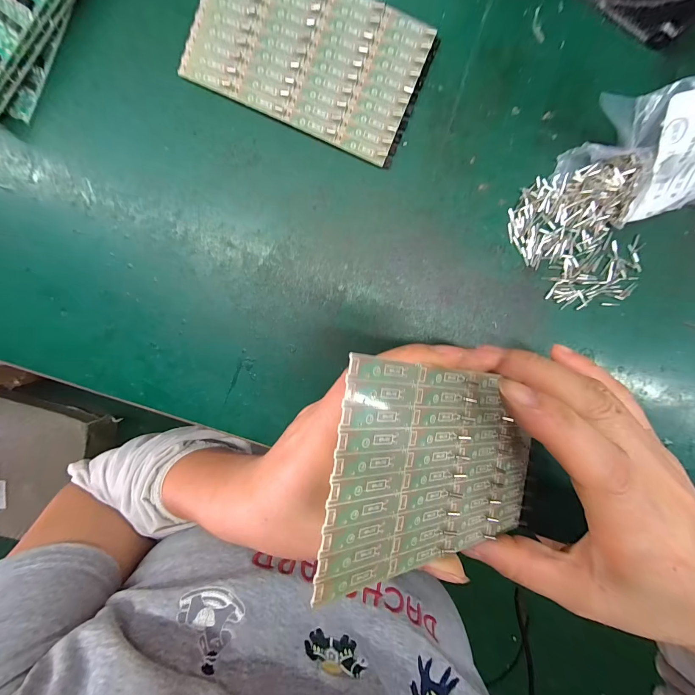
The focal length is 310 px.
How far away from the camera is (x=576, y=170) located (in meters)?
0.192

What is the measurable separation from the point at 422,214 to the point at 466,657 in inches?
12.60

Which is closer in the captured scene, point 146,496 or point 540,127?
point 540,127

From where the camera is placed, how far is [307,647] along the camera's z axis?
0.619 ft

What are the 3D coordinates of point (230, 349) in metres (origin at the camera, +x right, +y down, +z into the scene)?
(-0.074, 0.001, 0.198)

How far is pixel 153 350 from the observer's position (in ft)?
0.643

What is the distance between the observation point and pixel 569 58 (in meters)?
0.188

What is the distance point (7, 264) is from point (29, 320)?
0.035 metres

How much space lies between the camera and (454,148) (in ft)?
0.627

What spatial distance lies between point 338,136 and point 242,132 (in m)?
0.057

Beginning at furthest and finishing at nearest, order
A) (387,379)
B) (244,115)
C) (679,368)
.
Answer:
(679,368) > (244,115) > (387,379)

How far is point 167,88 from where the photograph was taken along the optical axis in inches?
7.14

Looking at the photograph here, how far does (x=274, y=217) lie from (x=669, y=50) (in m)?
0.258

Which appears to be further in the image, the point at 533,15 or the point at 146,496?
the point at 146,496

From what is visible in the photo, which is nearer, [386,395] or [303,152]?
[386,395]

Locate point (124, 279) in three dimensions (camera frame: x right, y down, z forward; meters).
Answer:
(-0.137, -0.042, 0.192)

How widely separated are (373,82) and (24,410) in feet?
3.587

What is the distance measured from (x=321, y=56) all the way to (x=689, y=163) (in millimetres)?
209

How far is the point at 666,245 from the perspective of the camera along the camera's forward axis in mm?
200

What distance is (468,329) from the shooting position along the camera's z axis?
0.203 meters

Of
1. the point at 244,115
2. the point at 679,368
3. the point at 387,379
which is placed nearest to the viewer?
the point at 387,379

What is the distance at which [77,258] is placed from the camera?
18.9 centimetres

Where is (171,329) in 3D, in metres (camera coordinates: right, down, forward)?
(-0.110, -0.011, 0.196)
